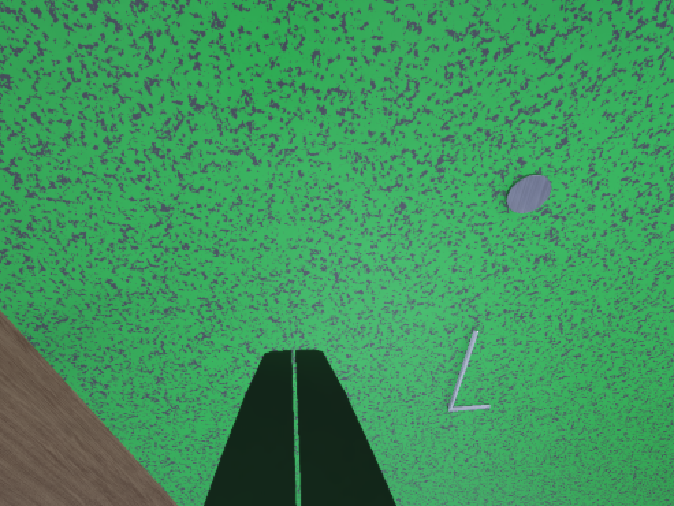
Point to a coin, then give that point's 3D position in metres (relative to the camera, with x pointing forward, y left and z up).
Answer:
(528, 193), at (0.205, -0.087, 0.028)

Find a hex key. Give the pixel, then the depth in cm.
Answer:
(460, 379), 28.7 cm

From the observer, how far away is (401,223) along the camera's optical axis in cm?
20.7

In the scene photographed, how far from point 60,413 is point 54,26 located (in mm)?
1443

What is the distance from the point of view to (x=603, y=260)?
0.793ft

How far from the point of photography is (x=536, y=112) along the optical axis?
18.3cm

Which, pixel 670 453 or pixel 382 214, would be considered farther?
pixel 670 453

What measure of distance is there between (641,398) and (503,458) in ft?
0.362

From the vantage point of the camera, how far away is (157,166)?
17.0cm

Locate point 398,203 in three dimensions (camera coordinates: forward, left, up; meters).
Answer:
(0.199, -0.027, 0.023)

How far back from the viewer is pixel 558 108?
0.183 meters

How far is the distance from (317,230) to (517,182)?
3.64 inches

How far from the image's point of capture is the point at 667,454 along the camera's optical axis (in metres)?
0.400

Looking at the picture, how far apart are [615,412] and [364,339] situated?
22.1cm

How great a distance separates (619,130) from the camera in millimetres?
194

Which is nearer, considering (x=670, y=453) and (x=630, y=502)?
(x=670, y=453)

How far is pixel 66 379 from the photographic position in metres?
0.240

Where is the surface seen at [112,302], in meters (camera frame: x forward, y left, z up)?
(0.210, 0.116, -0.026)
